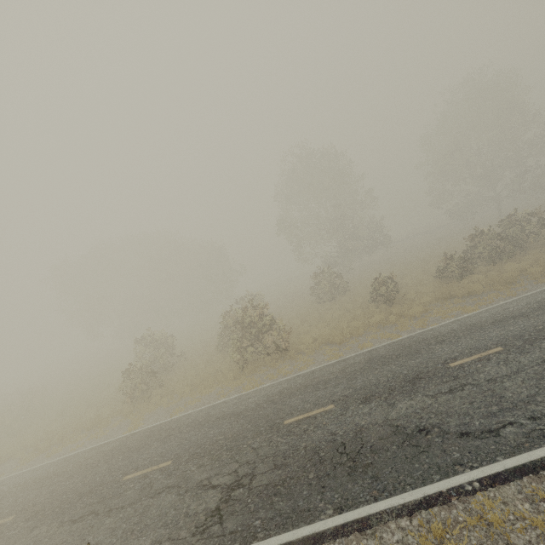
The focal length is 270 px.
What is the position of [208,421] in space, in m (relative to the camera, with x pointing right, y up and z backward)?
(-2.66, -6.14, -11.26)

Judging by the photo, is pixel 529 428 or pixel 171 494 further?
pixel 171 494

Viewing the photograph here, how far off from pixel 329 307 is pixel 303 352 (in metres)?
8.21

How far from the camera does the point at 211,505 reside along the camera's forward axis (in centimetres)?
695

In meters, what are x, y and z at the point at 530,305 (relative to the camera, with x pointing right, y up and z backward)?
(10.59, -1.35, -11.20)

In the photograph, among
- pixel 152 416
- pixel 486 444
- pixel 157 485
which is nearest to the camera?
pixel 486 444

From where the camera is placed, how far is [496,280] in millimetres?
15086

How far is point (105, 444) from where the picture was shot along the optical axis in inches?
498

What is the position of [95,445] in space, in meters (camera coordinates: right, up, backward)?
(-8.40, -8.24, -12.95)

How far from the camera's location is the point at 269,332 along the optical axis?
16.2 m

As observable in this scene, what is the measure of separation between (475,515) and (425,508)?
0.81 meters

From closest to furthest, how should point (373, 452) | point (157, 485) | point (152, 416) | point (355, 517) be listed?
point (355, 517) → point (373, 452) → point (157, 485) → point (152, 416)

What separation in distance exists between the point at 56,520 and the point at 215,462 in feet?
17.2

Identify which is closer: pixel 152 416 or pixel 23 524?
pixel 23 524

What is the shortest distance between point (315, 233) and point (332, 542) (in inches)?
1204

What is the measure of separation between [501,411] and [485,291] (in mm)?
10421

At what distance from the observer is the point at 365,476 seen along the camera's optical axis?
6234 millimetres

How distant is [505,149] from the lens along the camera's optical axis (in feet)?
106

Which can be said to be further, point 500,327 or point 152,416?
point 152,416

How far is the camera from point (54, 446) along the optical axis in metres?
15.1
